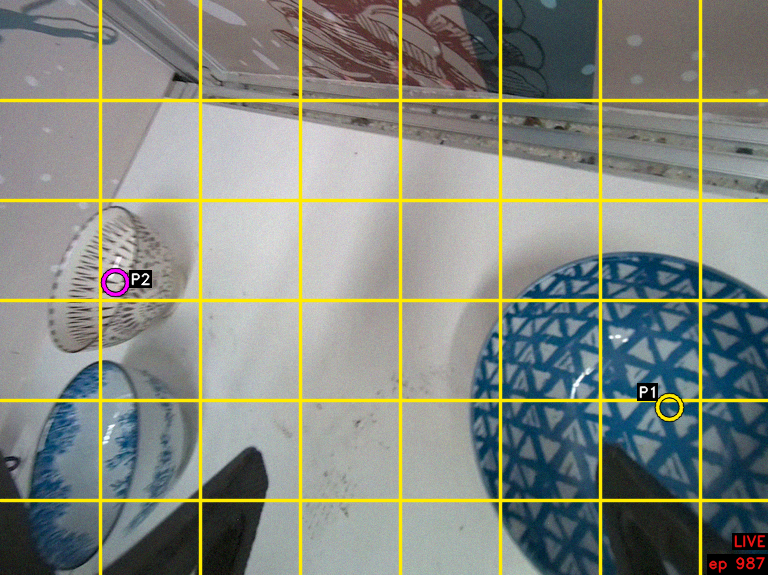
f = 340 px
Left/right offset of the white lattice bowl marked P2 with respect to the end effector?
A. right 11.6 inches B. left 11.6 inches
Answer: B
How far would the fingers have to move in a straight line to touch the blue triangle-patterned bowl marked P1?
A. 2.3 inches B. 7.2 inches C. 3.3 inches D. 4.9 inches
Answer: D
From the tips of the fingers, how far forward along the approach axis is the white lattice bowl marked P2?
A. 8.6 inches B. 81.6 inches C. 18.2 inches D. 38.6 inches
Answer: A
